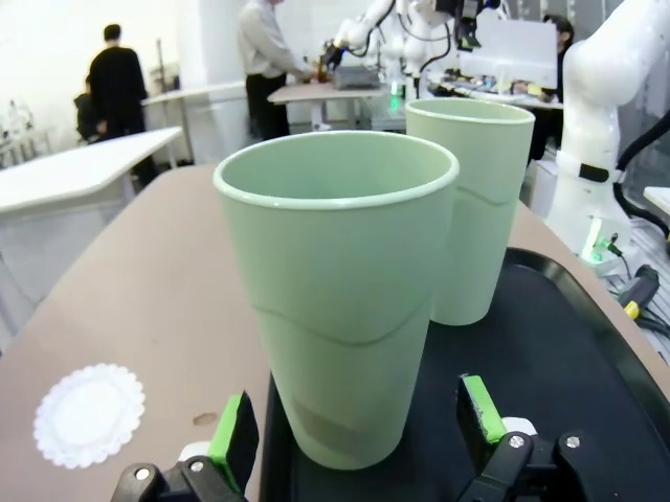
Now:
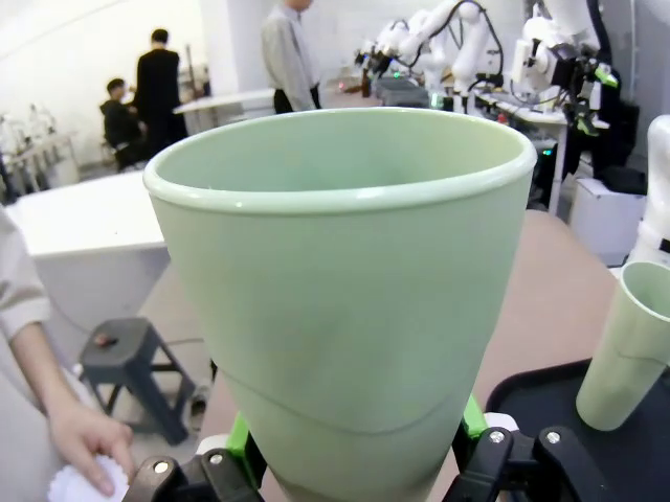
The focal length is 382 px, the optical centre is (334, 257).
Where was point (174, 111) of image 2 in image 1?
[142, 102]
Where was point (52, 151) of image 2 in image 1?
[30, 145]
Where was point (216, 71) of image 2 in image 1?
[185, 68]
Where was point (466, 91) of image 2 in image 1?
[417, 72]
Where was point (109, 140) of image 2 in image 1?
[82, 133]
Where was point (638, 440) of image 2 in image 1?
[504, 343]
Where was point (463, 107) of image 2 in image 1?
[414, 88]
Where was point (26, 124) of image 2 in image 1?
[5, 119]
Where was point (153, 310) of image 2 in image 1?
hidden
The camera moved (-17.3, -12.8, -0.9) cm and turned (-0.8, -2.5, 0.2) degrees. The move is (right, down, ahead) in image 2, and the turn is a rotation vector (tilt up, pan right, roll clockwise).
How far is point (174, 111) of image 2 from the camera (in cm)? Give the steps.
Same point in image 1: (142, 102)
Lens distortion: too large to triangulate
Depth ≈ 278.8 cm
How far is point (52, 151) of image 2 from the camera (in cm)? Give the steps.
Same point in image 1: (30, 145)
Lens distortion: too large to triangulate
Depth ≈ 393.3 cm
